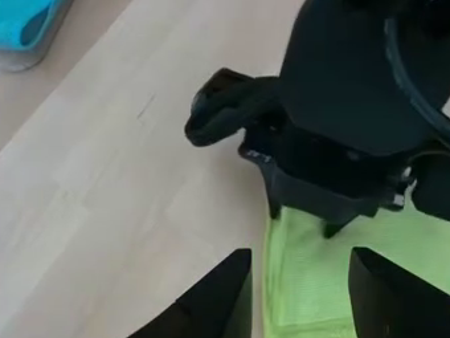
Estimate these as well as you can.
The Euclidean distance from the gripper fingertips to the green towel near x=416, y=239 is 10.1 inches.
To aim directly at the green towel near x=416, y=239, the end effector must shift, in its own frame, down.
